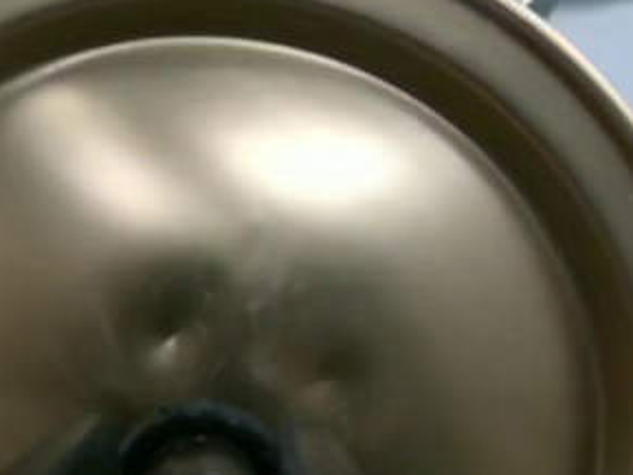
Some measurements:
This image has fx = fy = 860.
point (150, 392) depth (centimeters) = 14.8
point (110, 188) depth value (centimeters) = 14.9
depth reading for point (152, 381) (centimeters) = 14.8
